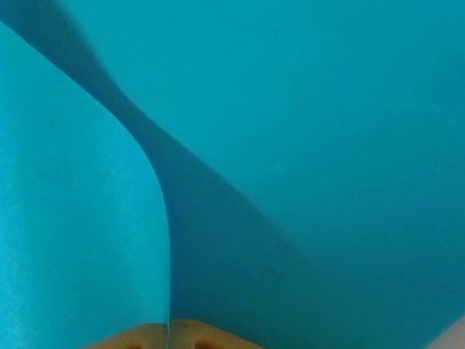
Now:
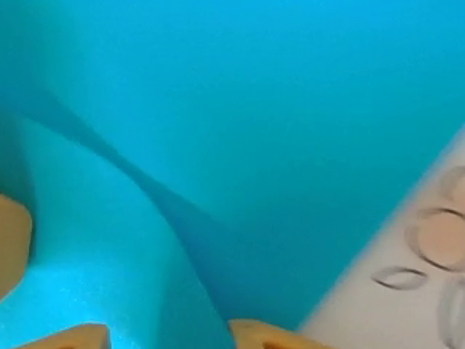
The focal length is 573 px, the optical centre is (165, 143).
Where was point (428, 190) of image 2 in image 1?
out of view
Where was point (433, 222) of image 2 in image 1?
out of view
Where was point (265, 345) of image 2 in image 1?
on the gripper
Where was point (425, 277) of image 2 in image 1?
out of view
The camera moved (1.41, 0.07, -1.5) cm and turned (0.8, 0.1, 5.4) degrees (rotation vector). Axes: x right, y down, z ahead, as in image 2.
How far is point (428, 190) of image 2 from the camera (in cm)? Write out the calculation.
Match in image 1: out of view, so can't triangulate
Estimated depth ≈ 8.5 cm
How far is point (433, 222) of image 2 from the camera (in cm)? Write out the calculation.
Match in image 1: out of view, so can't triangulate
Estimated depth ≈ 8.5 cm
